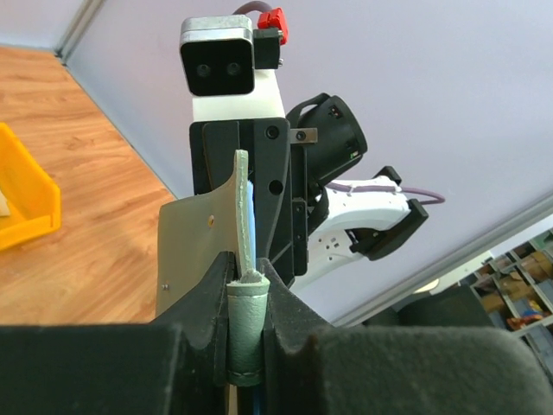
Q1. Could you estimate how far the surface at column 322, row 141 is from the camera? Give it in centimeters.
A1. about 29.8 cm

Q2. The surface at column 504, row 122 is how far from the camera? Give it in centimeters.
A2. about 76.2 cm

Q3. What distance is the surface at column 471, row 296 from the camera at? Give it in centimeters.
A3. about 265.1 cm

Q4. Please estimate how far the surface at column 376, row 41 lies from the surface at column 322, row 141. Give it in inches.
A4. about 22.8 in

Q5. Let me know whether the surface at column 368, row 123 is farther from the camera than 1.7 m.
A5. nope

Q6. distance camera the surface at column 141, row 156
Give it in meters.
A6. about 0.980 m

